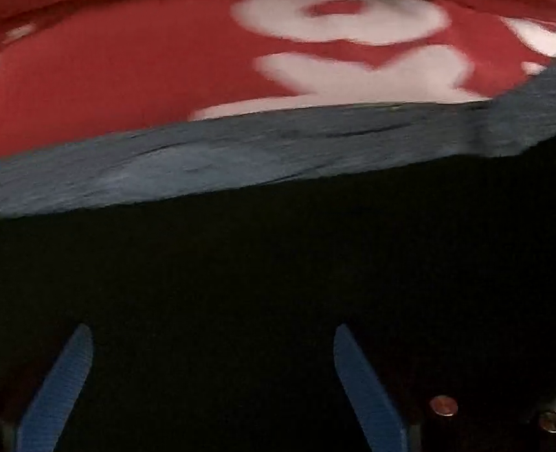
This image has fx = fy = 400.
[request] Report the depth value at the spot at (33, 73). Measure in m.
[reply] Around 0.201 meters.
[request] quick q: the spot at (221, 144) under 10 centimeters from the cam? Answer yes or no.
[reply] No.
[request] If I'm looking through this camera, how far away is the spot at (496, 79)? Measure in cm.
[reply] It's roughly 22.2 centimeters from the lens.
